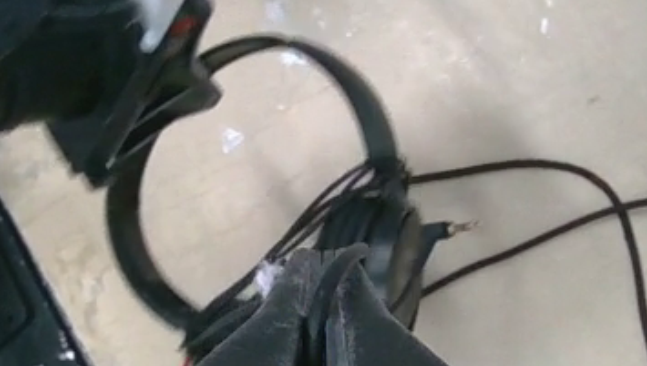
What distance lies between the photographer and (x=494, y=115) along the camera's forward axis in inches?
18.42

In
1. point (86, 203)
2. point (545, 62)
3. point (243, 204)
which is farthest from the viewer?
point (86, 203)

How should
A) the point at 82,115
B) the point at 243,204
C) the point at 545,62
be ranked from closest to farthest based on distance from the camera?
the point at 82,115, the point at 545,62, the point at 243,204

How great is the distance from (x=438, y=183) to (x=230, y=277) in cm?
15.2

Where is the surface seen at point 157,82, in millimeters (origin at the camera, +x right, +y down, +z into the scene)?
(-65, -39, 311)

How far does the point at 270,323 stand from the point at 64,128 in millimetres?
250

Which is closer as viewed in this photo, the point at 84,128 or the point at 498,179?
the point at 84,128

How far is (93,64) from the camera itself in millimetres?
296

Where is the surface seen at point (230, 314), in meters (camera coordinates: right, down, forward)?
(-0.043, 0.061, 0.369)

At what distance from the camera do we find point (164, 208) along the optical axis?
55.2 cm

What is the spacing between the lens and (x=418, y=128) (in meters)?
0.486

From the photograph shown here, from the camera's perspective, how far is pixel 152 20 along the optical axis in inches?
11.03

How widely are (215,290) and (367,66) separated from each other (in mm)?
178

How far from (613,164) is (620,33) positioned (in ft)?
0.247

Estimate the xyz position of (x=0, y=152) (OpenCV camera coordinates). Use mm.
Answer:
(-252, -24, 618)

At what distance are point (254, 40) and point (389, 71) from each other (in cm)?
13.7

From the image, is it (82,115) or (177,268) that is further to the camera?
(177,268)

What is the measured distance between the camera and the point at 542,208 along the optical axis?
451 mm

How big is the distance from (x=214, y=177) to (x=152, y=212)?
0.178 ft

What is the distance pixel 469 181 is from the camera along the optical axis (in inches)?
18.47

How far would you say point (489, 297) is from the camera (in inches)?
17.97

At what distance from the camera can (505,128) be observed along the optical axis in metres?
0.465

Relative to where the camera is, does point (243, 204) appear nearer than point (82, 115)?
No
